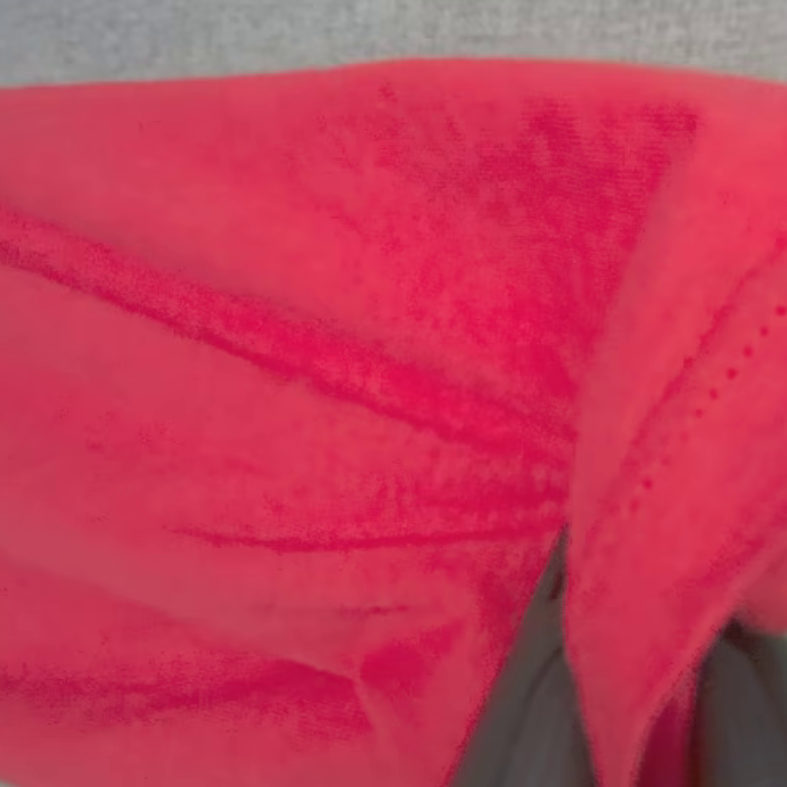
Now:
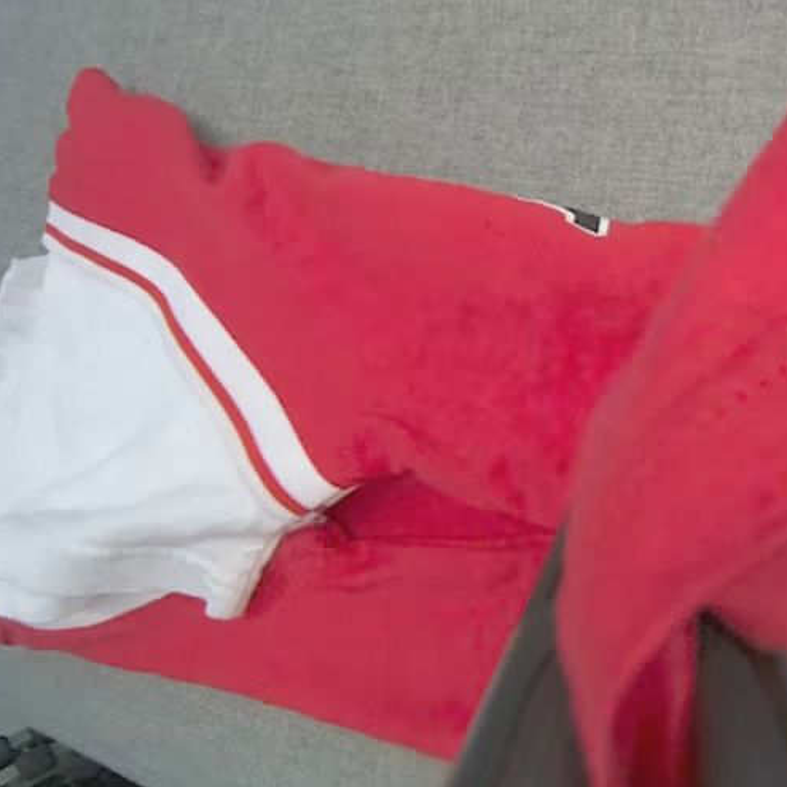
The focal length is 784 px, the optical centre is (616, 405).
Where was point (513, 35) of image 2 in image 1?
out of view
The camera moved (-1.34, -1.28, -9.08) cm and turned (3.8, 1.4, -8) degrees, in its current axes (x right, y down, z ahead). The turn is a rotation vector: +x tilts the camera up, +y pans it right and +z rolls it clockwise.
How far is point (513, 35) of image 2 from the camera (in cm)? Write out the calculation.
Same point in image 1: out of view, so can't triangulate
Depth ≈ 22.4 cm
